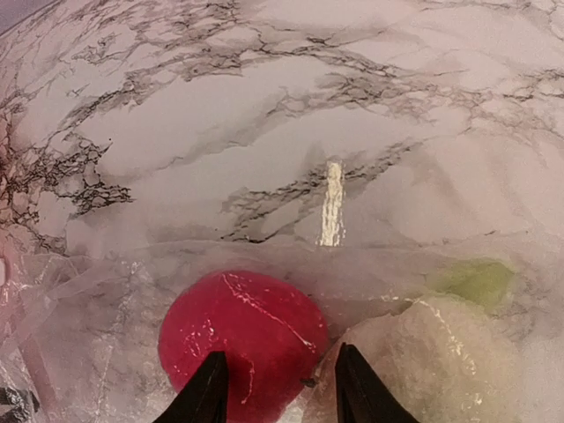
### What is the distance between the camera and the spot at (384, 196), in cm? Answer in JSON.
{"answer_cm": 17.0}

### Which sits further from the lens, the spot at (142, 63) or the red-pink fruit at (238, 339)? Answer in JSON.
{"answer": "spot at (142, 63)"}

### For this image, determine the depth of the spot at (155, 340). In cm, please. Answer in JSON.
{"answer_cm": 18.1}

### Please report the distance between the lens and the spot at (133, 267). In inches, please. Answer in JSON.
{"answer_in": 7.6}

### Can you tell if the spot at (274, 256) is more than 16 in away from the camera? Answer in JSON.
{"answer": false}

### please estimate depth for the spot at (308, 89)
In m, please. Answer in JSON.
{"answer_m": 0.193}

